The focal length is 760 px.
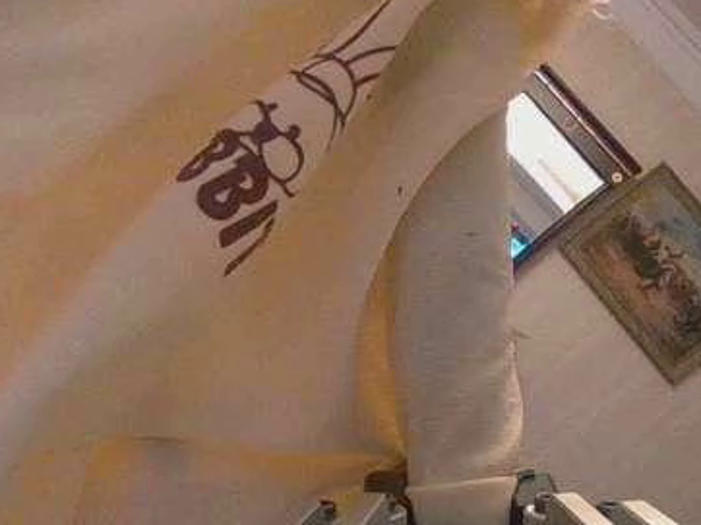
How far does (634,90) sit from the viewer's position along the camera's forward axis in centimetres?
349.9

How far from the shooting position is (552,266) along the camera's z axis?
347.4 centimetres

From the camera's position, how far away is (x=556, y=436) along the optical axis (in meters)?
3.371

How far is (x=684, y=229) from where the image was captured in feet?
11.038

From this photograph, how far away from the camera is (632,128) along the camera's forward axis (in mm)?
3478

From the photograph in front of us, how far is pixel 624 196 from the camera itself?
343.4 centimetres

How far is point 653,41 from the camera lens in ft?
11.506

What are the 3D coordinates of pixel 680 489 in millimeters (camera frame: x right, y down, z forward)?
(1484, 1019, 3231)

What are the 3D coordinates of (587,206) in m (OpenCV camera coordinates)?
(1.100, -0.259, 3.456)

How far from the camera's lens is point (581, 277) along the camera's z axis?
3.439 m

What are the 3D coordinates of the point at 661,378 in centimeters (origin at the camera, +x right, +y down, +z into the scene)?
(141.2, 52.8, 331.0)

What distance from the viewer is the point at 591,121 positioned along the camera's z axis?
3.474m
